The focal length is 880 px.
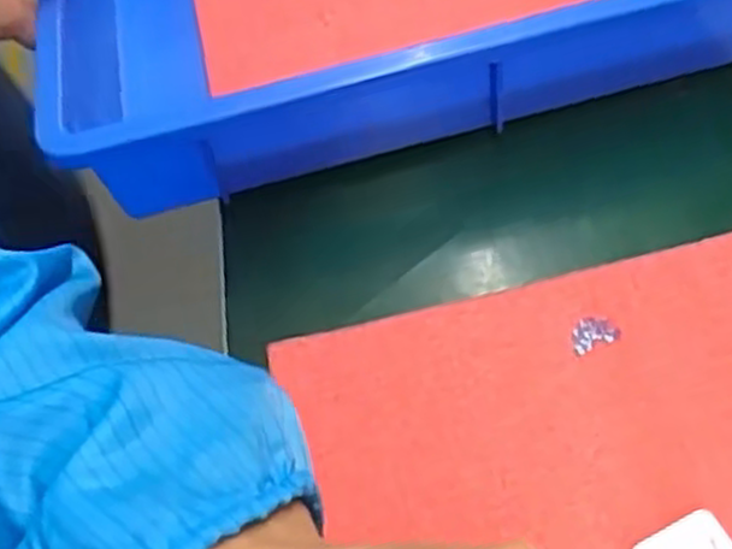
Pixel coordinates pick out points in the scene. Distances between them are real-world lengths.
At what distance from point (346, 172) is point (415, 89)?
0.076 metres

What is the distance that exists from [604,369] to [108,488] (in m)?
0.222

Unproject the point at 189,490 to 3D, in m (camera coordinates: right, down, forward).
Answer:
(-0.049, 0.059, 0.258)

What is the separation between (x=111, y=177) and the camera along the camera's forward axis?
17.67 inches

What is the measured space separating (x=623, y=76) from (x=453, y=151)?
100 millimetres

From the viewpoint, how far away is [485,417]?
389 mm

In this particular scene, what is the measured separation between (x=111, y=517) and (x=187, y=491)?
0.021 meters

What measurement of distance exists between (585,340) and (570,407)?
3.2 centimetres

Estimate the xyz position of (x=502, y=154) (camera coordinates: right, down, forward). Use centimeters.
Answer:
(7.6, -6.7, 48.1)

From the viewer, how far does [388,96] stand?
1.383ft

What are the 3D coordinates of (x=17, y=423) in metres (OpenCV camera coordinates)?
(-0.105, 0.044, 0.281)

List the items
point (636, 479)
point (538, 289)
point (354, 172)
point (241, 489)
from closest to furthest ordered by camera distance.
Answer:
1. point (241, 489)
2. point (636, 479)
3. point (538, 289)
4. point (354, 172)

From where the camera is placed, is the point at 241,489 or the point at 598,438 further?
the point at 598,438

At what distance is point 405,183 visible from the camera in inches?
19.19

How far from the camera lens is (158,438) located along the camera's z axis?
270 millimetres

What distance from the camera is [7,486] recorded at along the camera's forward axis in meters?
0.281

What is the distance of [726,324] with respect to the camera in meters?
0.390

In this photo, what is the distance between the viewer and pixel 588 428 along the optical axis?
0.381m

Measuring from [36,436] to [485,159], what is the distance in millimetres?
283

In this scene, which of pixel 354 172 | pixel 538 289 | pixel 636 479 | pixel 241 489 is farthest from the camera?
pixel 354 172

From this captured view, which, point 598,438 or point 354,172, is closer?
point 598,438

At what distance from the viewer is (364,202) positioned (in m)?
0.491
